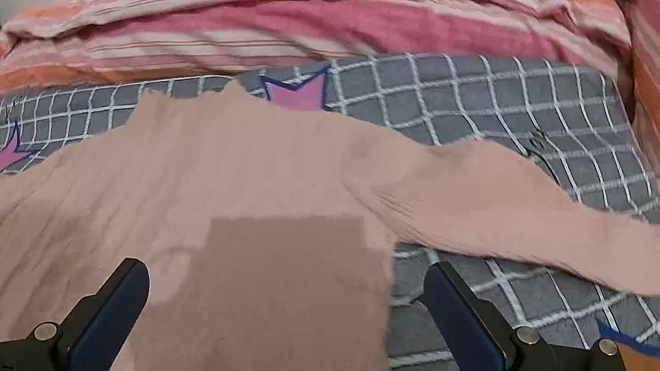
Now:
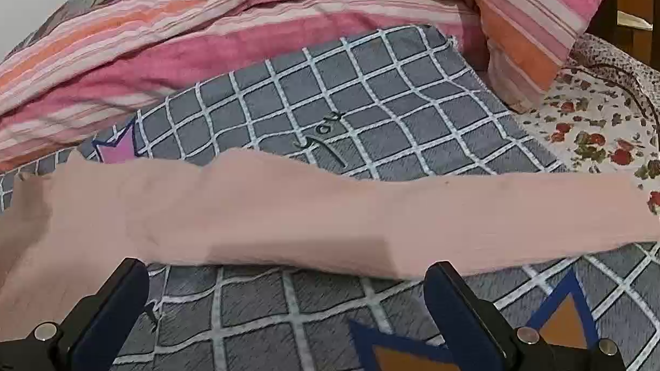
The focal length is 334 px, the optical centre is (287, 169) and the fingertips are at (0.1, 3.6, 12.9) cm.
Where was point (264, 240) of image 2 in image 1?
[527, 241]
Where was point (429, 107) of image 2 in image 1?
[608, 150]
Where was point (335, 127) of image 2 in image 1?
[545, 145]
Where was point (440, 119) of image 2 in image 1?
[614, 164]
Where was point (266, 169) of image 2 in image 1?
[523, 172]
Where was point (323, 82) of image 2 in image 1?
[527, 97]
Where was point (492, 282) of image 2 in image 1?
out of view
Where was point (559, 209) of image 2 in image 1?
out of view
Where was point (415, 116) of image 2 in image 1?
[600, 155]
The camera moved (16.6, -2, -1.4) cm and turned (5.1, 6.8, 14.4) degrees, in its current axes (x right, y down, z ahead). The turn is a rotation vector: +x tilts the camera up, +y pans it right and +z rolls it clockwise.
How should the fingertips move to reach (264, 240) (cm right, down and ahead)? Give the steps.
Same point in image 1: (527, 241)
Lens distortion: too large to triangulate
Depth by eye ≈ 20.3 cm
Right of the camera = (x - centre x) * depth / focal length = (264 - 287) * 20.3 / 334 = -1.4 cm
Down from the camera = (y - centre y) * depth / focal length = (240 - 169) * 20.3 / 334 = 4.3 cm
Offset = (right, down, depth) - fingertips = (-1.4, 4.3, 20.3) - (0.1, 3.6, 12.9) = (-1.5, 0.7, 7.4) cm
Would the fingertips close on that exact spot? no
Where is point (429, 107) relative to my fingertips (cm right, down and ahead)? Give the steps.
Same point in image 1: (608, 150)
Lens distortion: too large to triangulate
Depth by eye ≈ 28.5 cm
Right of the camera ≈ 13.2 cm
Down from the camera ≈ -5.8 cm
Offset = (right, down, depth) - fingertips = (13.2, -5.8, 28.5) - (0.1, 3.6, 12.9) = (13.1, -9.4, 15.6) cm
Would the fingertips close on that exact spot? no
